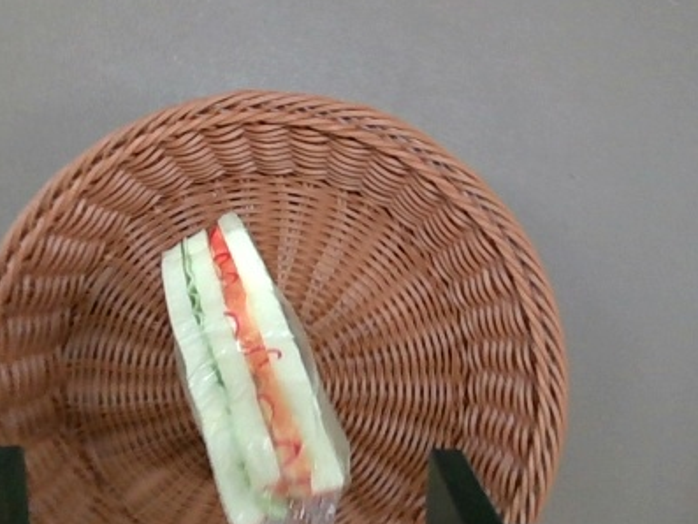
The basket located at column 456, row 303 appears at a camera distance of 15 in.
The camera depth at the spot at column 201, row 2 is 14 in.
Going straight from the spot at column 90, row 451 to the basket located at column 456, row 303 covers 8 in.
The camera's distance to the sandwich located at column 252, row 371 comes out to 11 in.
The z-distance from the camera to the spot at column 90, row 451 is 14 in.
